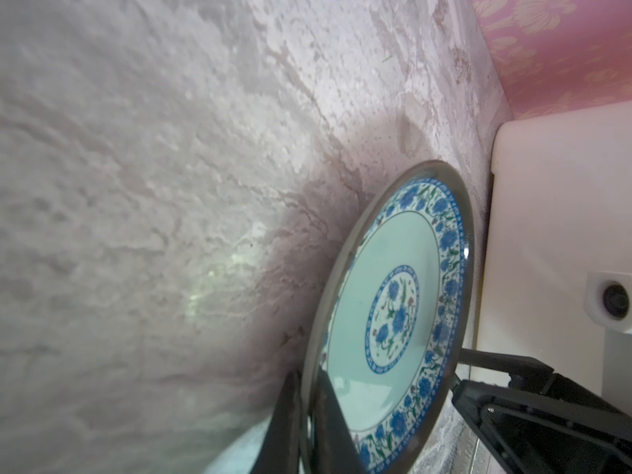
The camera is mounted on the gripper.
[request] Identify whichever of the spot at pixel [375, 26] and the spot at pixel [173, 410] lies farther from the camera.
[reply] The spot at pixel [375, 26] is further away.
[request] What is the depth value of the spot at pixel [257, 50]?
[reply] I'd estimate 2.8 in.
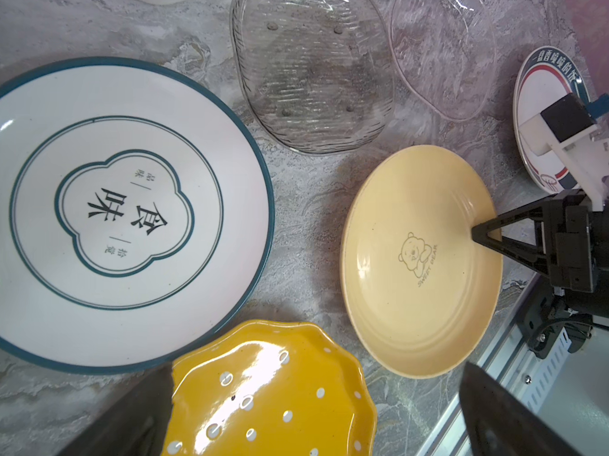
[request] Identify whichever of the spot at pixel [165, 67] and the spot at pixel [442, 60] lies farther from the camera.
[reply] The spot at pixel [442, 60] is further away.
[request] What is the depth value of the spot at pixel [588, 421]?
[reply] I'd estimate 17.3 in.
